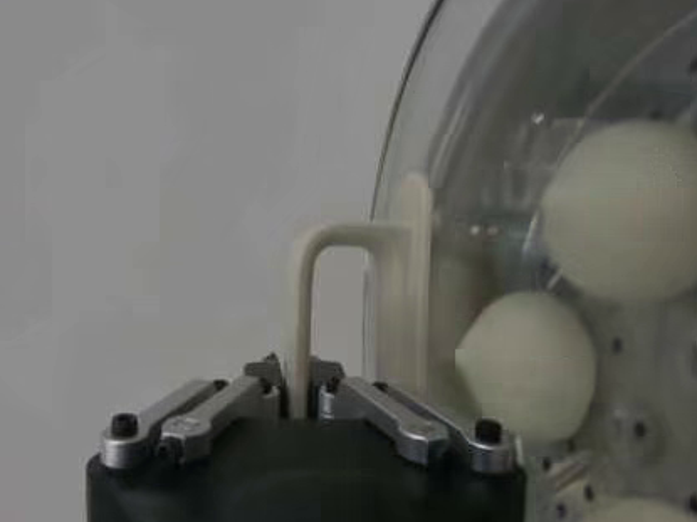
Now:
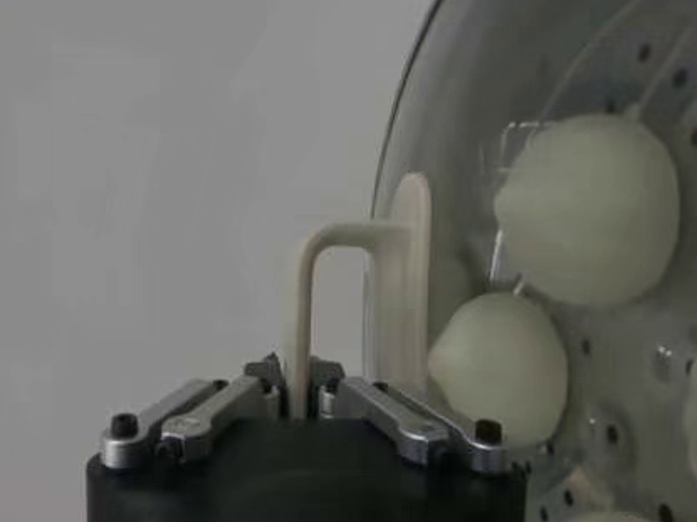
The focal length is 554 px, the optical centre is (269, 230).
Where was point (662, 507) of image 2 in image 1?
[692, 500]
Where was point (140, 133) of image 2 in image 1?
[171, 119]
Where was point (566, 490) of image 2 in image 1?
[587, 486]
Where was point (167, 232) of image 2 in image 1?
[189, 219]
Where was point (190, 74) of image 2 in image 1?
[225, 66]
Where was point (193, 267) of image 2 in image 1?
[213, 256]
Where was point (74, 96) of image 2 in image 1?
[110, 77]
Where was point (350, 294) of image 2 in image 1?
[364, 294]
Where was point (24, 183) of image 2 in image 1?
[52, 159]
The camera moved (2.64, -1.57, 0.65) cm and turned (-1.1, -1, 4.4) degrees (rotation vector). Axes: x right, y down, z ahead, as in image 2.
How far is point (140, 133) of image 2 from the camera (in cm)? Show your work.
Match in image 1: (171, 119)
Lens distortion: small
Without the rotation = (171, 119) rotated by (1.1, 1, -4.4) degrees = (172, 116)
Shift in x = 172 - 140 = 32 px
Pixels from centre = 172 - 269 = -97 px
Depth = (focal length * move right - pixels from centre * move ahead) / shift = (554 * 2.64 - (-97) * 0.65) / 32 = (1462.56 - (-63.05)) / 32 = 1525.61 / 32 = 47.7 cm
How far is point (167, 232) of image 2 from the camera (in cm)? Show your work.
Match in image 1: (189, 219)
Lens distortion: small
Without the rotation = (189, 219) rotated by (1.1, 1, -4.4) degrees = (198, 214)
Shift in x = 198 - 167 = 31 px
Pixels from centre = 198 - 269 = -71 px
Depth = (focal length * move right - pixels from centre * move ahead) / shift = (554 * 2.64 - (-71) * 0.65) / 31 = (1462.56 - (-46.15)) / 31 = 1508.71 / 31 = 48.7 cm
